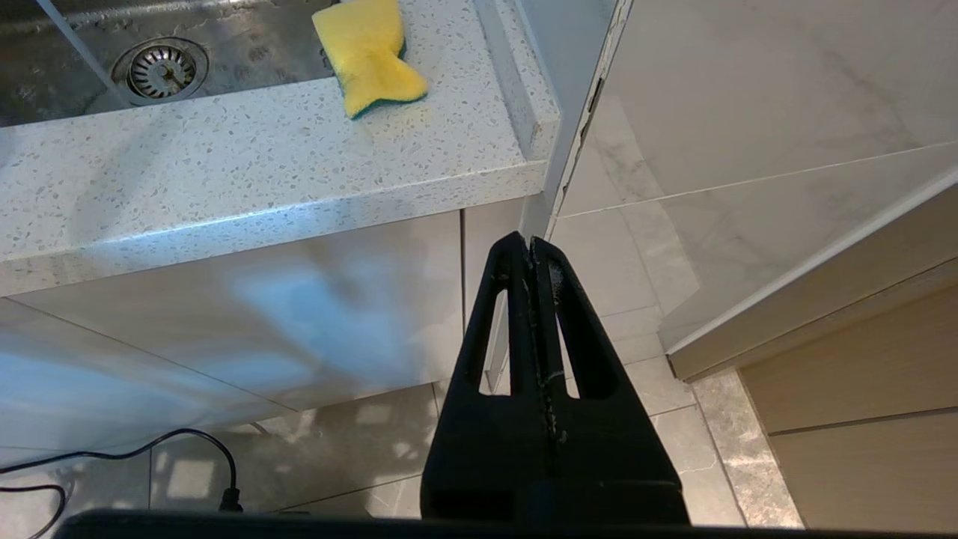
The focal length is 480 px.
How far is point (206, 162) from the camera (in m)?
0.31
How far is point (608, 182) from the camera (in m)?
0.34
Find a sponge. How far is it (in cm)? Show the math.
Pixel: (357, 25)
Edge pixels: (333, 67), (404, 42)
Size in pixels = √((404 − 333)² + (67 − 42)²) = 75 px
Physical size ≈ 5.4 cm
Depth = focal length × physical size / size in pixels = 480 × 5.4 / 75 = 34.6 cm
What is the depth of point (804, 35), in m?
0.25
